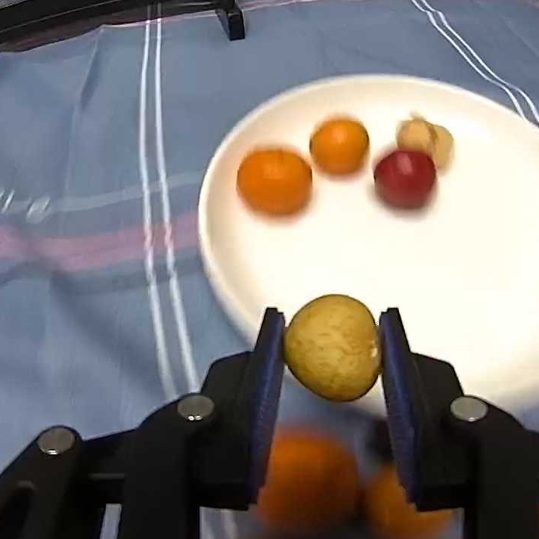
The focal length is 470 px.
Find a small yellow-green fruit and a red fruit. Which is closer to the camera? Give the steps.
Small yellow-green fruit: at (331, 341), depth ≈ 10.7 cm
Red fruit: at (403, 174), depth ≈ 27.4 cm
Comparison: 10.7 < 27.4
Answer: small yellow-green fruit
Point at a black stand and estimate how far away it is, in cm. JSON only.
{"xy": [12, 26], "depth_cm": 39.8}
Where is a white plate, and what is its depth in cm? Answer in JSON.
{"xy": [503, 276], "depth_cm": 26.6}
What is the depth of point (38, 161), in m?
0.307
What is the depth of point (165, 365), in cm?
21.8
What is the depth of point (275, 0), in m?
0.509
